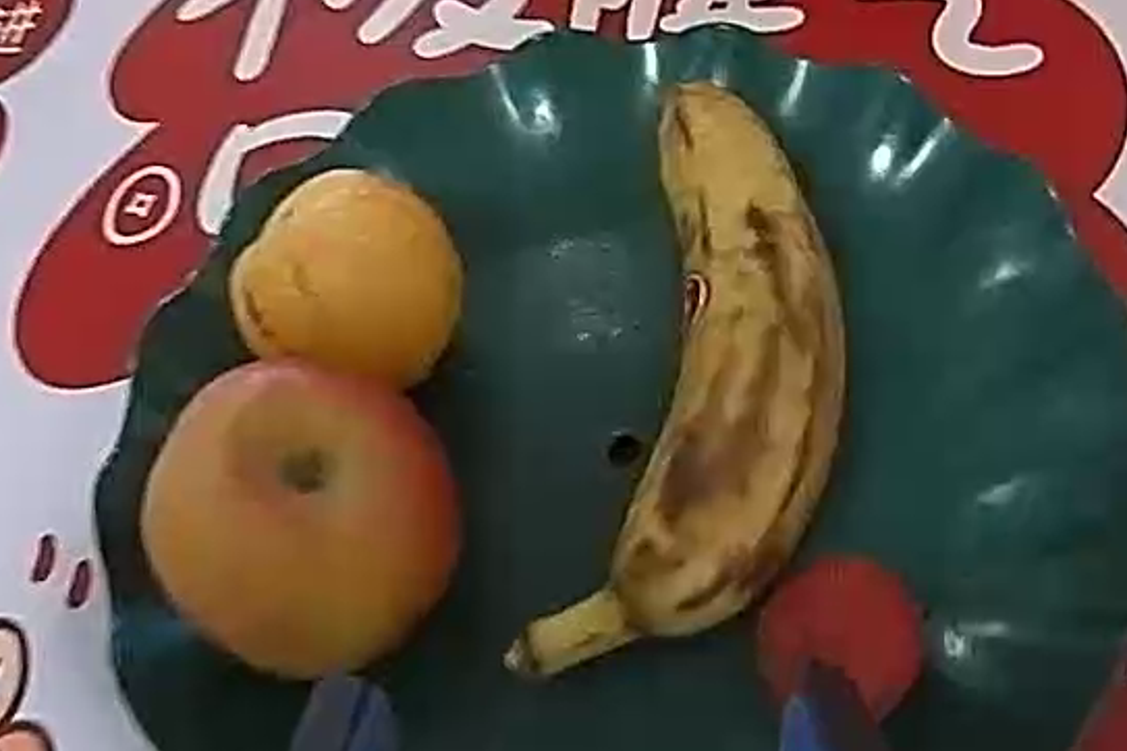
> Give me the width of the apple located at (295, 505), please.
Something like 6.4 centimeters.
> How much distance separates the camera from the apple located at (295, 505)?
Roughly 24.0 centimeters from the viewpoint.
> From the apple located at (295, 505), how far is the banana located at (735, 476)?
Close to 8.6 centimeters.
